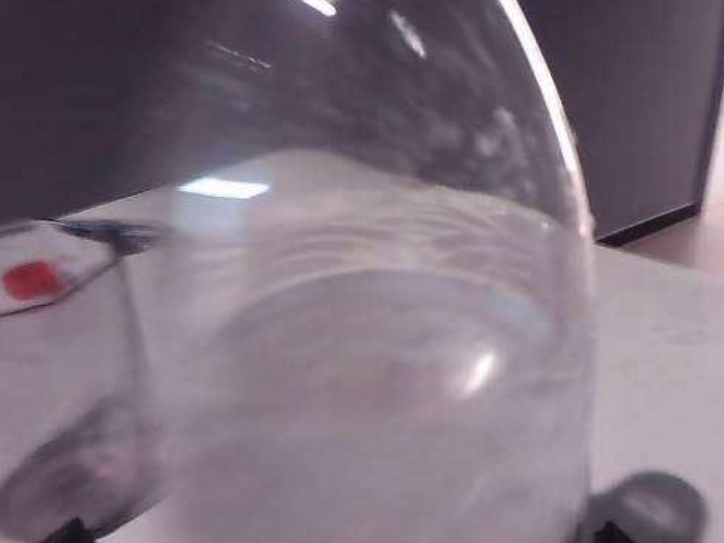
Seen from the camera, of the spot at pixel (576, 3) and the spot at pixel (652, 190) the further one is the spot at pixel (652, 190).
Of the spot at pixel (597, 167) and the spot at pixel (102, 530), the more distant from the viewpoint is the spot at pixel (597, 167).
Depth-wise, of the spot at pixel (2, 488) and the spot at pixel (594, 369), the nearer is the spot at pixel (2, 488).
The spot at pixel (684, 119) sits 224 cm from the camera.
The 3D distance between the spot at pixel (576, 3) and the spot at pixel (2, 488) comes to 182 cm.
